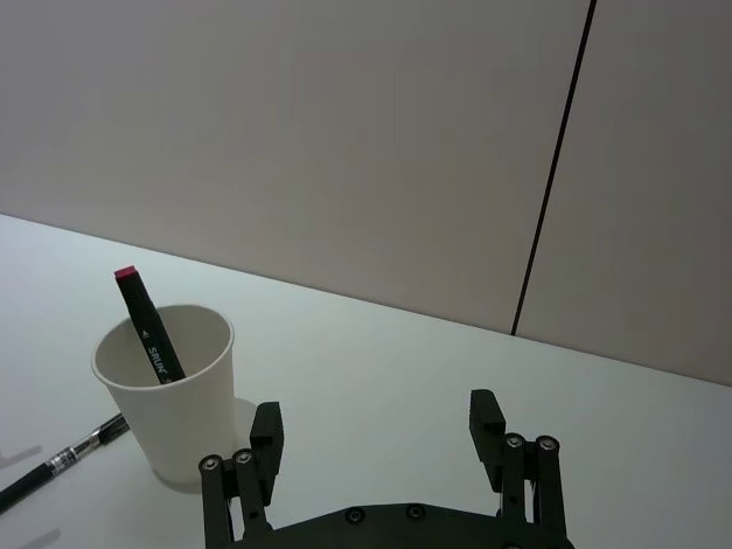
the point at (556, 485) depth: 0.14 m
depth reading for the point at (712, 520): 0.34 m
range delta the point at (509, 264) minus the point at (495, 118): 0.06 m
distance from camera to the point at (605, 536): 0.32 m
